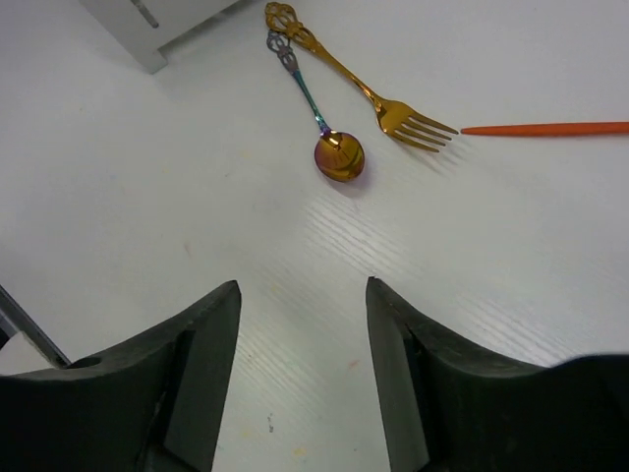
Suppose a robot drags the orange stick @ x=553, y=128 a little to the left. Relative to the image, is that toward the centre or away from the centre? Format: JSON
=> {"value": "toward the centre"}
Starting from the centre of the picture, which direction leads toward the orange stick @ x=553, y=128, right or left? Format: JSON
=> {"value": "right"}
